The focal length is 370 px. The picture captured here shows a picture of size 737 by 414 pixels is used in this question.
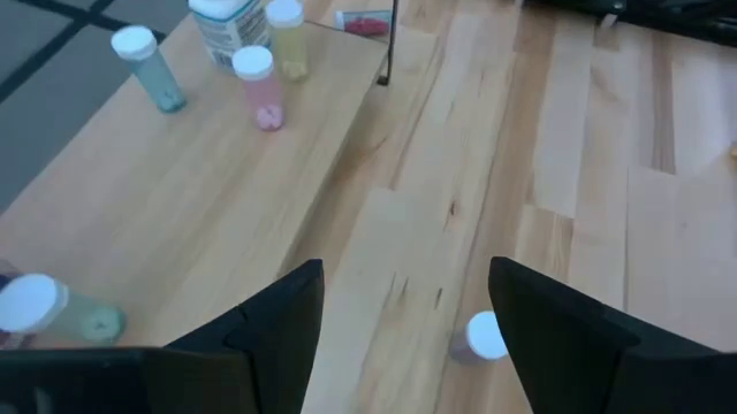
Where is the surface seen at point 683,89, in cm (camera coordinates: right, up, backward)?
(33.6, 13.2, -39.9)

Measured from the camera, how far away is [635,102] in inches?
15.22

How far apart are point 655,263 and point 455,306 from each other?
6.85 inches

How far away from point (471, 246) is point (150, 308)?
0.768ft

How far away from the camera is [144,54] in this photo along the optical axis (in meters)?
0.251

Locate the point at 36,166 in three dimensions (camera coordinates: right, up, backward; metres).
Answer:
(-1.144, 0.152, -1.256)

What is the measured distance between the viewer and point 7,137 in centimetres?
131.6

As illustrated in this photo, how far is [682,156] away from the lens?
35.6 cm

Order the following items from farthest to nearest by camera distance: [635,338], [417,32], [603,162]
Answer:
[417,32]
[603,162]
[635,338]

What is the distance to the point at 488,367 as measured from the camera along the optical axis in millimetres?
263

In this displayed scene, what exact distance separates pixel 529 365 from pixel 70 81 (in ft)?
6.277

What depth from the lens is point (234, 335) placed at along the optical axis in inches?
2.46

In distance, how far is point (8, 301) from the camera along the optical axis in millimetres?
168

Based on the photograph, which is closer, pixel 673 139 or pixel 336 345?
pixel 336 345

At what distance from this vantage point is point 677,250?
31.0 centimetres

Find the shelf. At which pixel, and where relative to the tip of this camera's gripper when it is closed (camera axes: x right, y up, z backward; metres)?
(173, 197), offset (-0.152, 0.029, -0.156)

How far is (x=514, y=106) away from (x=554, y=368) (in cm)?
35.1

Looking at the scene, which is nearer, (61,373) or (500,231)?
(61,373)
